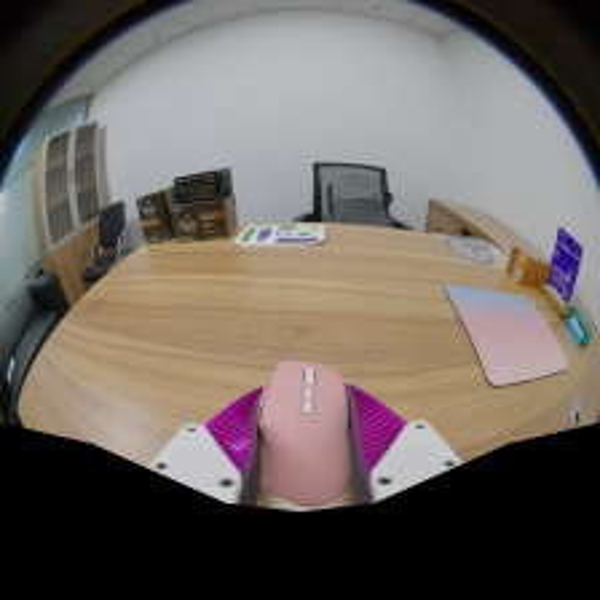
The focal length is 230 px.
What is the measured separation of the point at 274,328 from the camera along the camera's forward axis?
290 mm

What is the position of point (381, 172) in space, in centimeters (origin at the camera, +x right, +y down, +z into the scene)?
(49.7, -77.5, 122.4)

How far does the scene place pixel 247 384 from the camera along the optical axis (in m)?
0.221

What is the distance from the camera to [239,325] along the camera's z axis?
0.969 ft

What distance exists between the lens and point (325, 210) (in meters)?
1.247

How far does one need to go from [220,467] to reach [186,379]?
0.186 m

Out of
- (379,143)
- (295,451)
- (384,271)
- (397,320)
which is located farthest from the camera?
(379,143)

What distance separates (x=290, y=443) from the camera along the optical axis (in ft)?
0.319

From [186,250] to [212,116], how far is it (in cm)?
164.1

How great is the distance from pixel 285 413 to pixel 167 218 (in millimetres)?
652

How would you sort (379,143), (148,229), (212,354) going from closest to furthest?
(212,354) < (148,229) < (379,143)

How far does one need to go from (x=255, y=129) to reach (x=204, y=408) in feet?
6.167

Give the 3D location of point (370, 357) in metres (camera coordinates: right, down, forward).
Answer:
(0.078, 0.065, 0.248)

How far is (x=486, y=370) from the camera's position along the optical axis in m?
0.207

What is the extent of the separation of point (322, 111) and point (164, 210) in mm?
1480

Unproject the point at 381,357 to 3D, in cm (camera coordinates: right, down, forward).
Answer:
(9.1, 6.5, 24.6)

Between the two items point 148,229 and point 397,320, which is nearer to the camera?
point 397,320

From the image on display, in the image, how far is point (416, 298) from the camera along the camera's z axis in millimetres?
339

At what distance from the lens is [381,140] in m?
1.384

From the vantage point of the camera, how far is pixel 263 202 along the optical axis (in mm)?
1748

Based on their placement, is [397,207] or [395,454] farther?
[397,207]

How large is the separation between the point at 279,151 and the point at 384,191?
0.882 meters

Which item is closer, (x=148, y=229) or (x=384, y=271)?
(x=384, y=271)
